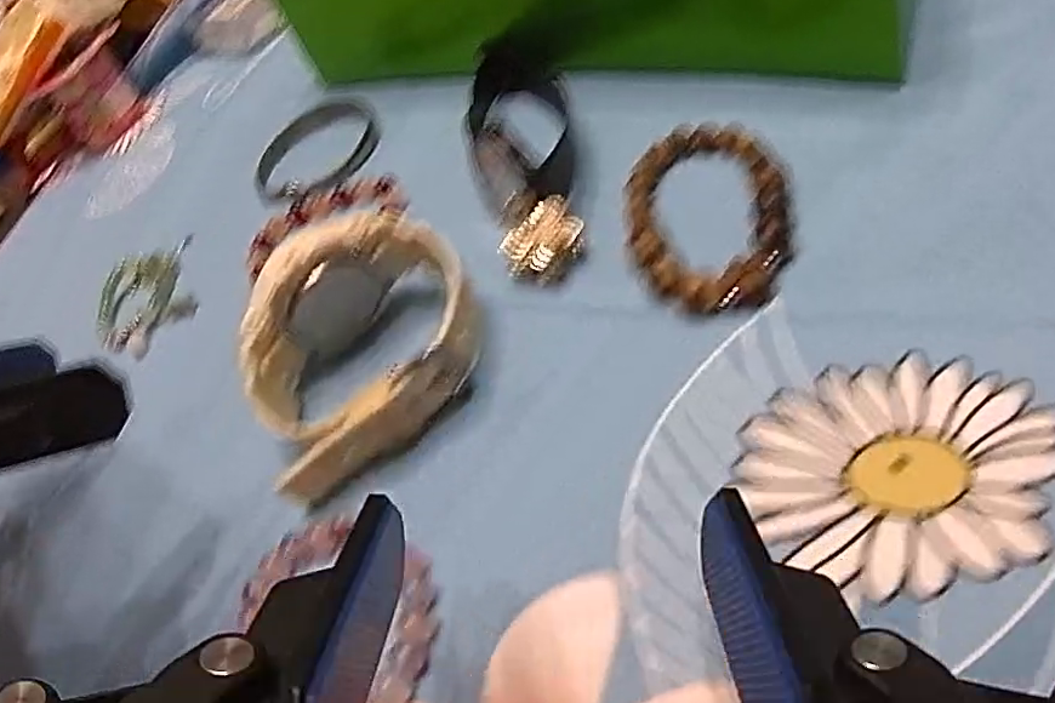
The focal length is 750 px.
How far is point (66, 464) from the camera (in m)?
0.233
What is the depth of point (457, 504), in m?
0.174
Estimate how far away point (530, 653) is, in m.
0.144
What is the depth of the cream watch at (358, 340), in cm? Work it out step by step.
Real span ~ 6.4 cm
Endpoints: (319, 224), (395, 450)
Span in the image = sqrt((395 - 319)**2 + (450 - 224)**2) = 238 px
Distance from the camera = focal length * real span / span in the image = 750 * 6.4 / 238 = 20.2 cm
